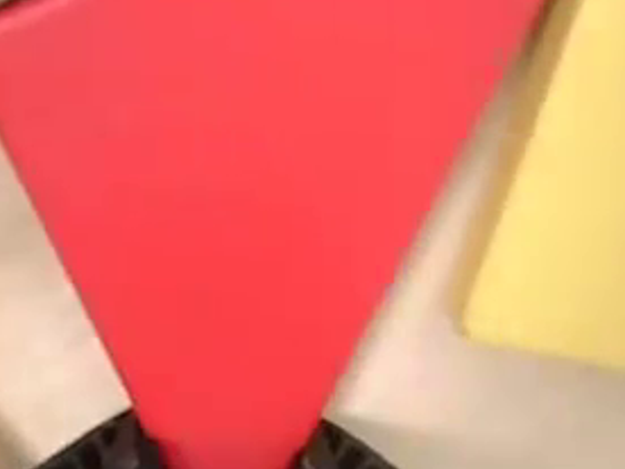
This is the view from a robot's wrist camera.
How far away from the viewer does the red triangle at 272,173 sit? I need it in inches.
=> 3.9
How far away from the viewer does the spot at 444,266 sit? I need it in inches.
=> 4.4
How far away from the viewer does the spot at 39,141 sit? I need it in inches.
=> 3.6
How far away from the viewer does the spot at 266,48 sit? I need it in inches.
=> 3.7
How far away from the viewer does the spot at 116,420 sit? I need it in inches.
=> 4.3
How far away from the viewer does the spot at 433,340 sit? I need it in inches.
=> 4.5
